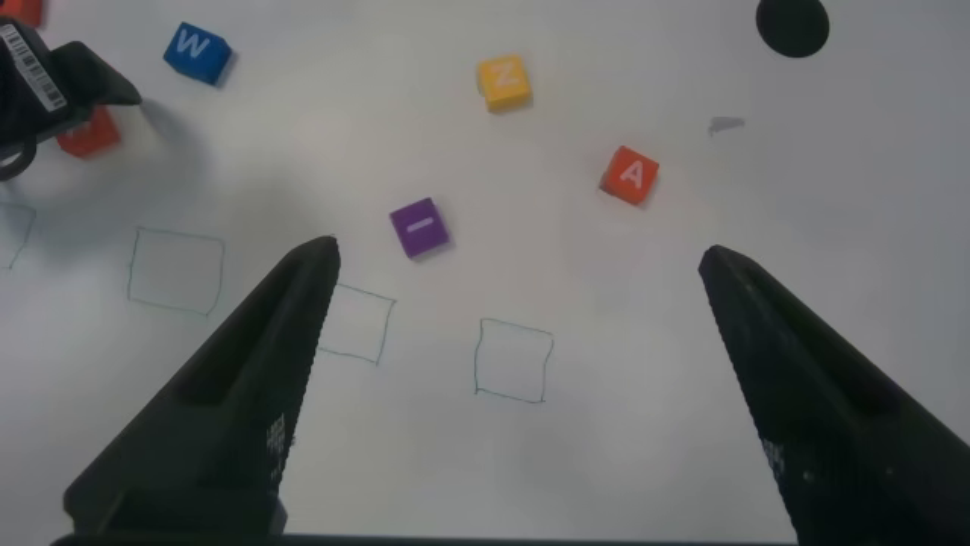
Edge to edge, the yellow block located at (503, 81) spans 3.6 cm.
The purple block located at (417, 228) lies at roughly 32.0 cm from the camera.
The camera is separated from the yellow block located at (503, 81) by 33.7 cm.
